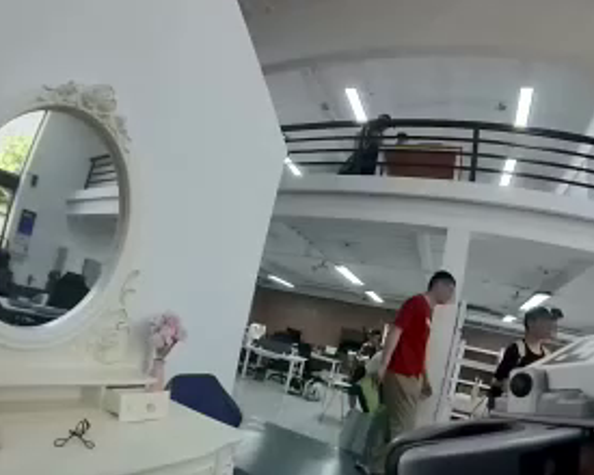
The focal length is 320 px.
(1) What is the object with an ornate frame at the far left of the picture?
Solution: A mirror
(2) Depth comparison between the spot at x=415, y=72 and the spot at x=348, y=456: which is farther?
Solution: The spot at x=415, y=72.
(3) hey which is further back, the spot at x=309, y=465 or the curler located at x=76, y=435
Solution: The spot at x=309, y=465.
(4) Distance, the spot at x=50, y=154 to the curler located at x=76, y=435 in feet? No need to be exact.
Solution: 2 ft.
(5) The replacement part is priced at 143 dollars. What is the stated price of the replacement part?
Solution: 143 dollars
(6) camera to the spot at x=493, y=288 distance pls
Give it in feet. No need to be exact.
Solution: 14 ft.
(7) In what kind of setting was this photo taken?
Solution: It was taken in a large indoor workspace with an upper level.
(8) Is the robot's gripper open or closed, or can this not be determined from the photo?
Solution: It cannot be clearly determined from the photo whether the gripper is open or closed.
